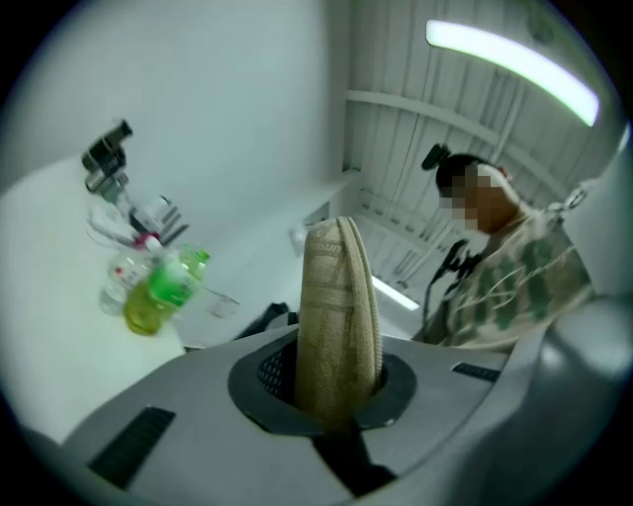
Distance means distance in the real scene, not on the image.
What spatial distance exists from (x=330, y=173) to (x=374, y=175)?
583mm

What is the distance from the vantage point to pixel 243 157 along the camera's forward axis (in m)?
0.86

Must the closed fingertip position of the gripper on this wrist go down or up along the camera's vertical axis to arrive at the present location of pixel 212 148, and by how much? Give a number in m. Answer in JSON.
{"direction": "up", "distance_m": 0.670}

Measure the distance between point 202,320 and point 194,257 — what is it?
119.1 cm

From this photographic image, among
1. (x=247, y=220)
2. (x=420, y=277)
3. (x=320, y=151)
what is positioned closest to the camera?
(x=247, y=220)

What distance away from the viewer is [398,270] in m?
2.55

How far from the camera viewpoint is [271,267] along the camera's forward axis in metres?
1.44

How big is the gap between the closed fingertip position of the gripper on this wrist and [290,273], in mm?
1702

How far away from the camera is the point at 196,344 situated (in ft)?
3.60

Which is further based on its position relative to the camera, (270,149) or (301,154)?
(301,154)

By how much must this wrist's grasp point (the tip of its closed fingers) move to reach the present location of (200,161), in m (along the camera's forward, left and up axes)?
(0.562, 0.693, 0.587)

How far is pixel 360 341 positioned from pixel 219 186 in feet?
3.72

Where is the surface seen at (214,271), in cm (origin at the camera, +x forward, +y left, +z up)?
(104.2, 80.6, -15.6)

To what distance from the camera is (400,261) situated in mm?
2376

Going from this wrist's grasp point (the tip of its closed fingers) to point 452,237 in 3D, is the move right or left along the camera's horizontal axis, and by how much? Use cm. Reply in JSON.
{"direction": "right", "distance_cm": 162.7}

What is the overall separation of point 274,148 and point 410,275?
2599mm

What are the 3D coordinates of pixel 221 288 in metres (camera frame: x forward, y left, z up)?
(1.073, 0.770, -0.296)

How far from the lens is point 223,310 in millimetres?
1214

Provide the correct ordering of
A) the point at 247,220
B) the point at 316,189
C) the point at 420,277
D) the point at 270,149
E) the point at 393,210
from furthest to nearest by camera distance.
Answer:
1. the point at 420,277
2. the point at 393,210
3. the point at 316,189
4. the point at 247,220
5. the point at 270,149

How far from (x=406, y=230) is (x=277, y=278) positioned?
6.043 ft

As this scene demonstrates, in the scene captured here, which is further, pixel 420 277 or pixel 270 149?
pixel 420 277

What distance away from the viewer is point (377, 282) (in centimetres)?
246.2

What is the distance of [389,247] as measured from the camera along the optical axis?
2377 mm

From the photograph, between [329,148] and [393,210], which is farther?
[393,210]

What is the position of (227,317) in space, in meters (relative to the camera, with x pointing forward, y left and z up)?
(1.311, 0.892, -0.670)

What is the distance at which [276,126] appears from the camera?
881mm

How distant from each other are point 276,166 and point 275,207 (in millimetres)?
359
